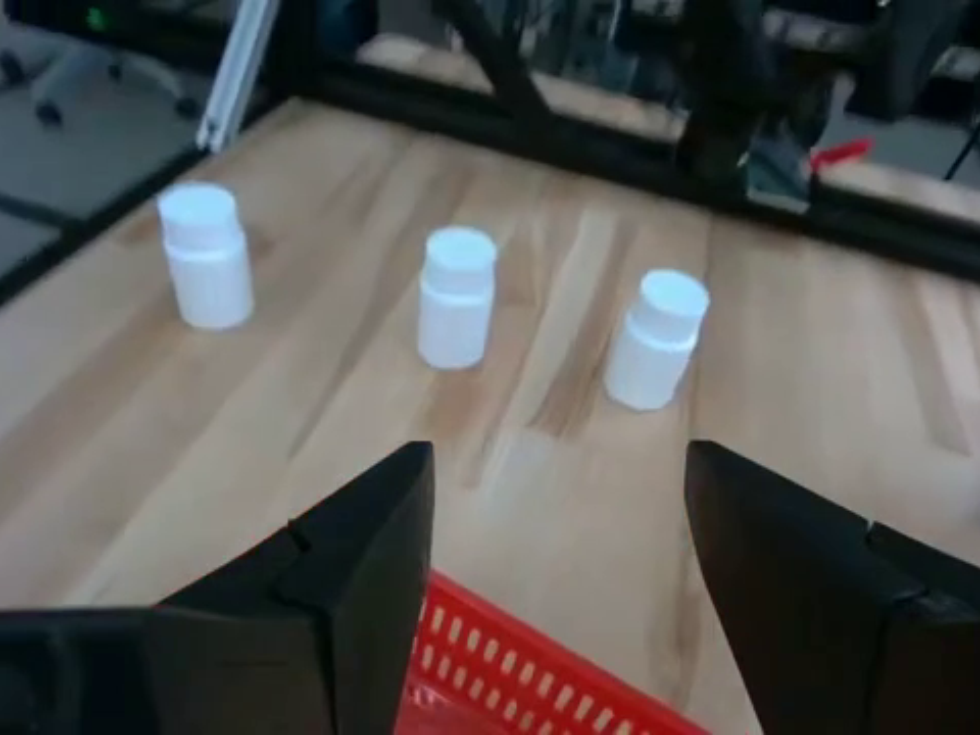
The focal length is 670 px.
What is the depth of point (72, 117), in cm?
224.9
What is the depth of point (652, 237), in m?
0.502
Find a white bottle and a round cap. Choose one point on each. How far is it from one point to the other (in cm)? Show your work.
White bottle: pixel (654, 344), depth ~ 33.9 cm
Round cap: pixel (460, 246), depth ~ 33.7 cm
Offset in the image plane ~ 11.0 cm
Depth offset = 33.9 - 33.7 = 0.2 cm
Distance = sqrt(offset in the image plane**2 + depth offset**2) = sqrt(11.0**2 + 0.2**2) = 11.0 cm
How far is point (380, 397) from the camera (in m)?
0.349
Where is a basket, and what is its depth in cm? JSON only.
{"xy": [497, 680], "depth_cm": 22.9}
